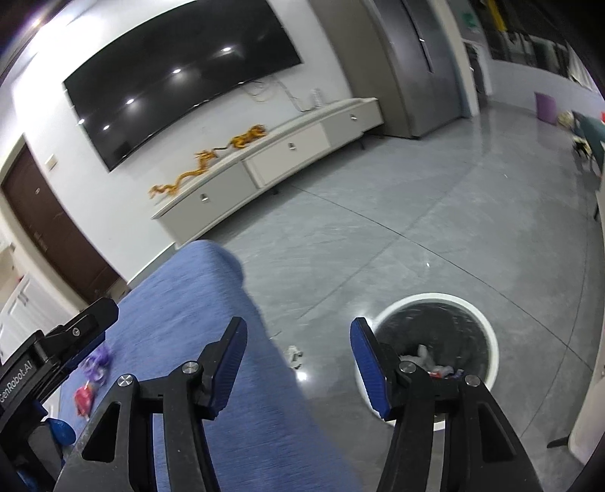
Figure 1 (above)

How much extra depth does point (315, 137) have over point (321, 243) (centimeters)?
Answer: approximately 37.5 cm
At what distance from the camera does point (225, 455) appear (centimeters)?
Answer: approximately 13.7 cm
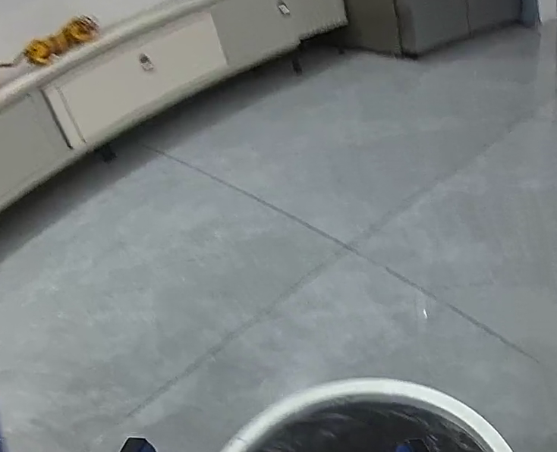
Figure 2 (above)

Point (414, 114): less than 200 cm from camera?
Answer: yes
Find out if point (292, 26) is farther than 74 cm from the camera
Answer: yes
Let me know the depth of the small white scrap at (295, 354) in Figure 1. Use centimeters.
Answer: approximately 70.8 cm
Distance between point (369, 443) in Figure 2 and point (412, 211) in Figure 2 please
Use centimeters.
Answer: approximately 65.6 cm
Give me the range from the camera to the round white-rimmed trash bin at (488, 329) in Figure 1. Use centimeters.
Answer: approximately 28.6 cm
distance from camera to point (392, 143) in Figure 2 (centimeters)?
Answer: approximately 121.9 cm
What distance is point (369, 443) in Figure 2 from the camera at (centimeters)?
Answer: approximately 38.7 cm
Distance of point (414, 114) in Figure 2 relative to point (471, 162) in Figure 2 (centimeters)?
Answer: approximately 31.7 cm
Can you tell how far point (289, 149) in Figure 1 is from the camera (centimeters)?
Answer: approximately 138.8 cm
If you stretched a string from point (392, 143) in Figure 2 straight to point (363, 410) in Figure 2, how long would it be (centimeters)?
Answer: approximately 96.4 cm
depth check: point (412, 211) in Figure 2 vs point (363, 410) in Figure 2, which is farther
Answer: point (412, 211) in Figure 2
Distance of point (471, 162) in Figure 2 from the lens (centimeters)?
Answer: approximately 107.8 cm
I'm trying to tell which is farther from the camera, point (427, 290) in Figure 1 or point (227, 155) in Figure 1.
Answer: point (227, 155) in Figure 1
